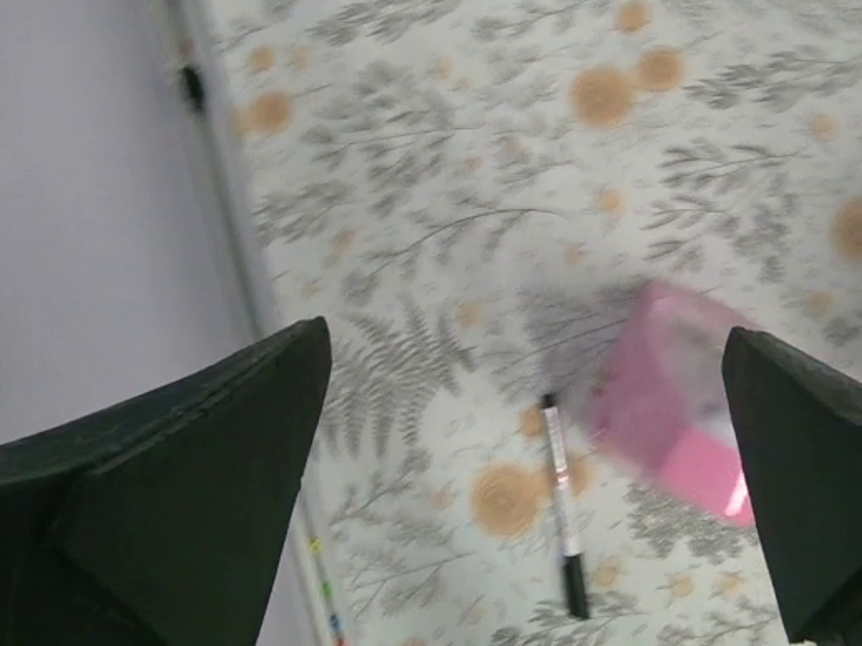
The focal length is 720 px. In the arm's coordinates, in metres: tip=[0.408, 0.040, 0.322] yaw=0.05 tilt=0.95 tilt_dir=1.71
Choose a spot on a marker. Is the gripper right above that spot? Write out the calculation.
Marker: at (575, 588)
Where the gripper would land: (587, 320)
Offset right in the image ≈ -0.008 m
Offset up in the image ≈ -0.167 m
Image right, in the arm's axes = (cos(yaw), sin(yaw)) = (cos(0.05), sin(0.05)) = (0.999, 0.050)
Image up, in the arm's axes = (-sin(yaw), cos(yaw)) = (-0.050, 0.999)
Move = offset right × image right + offset up × image up = -0.008 × (0.999, 0.050) + (-0.167) × (-0.050, 0.999) = (0.000, -0.167) m
Goal = tip + move = (0.408, 0.040) + (0.000, -0.167) = (0.408, -0.127) m
Length of the move = √(0.000² + (-0.167)²) = 0.167 m
Lined up (within 0.02 m)? 0.167 ≥ 0.02, so no
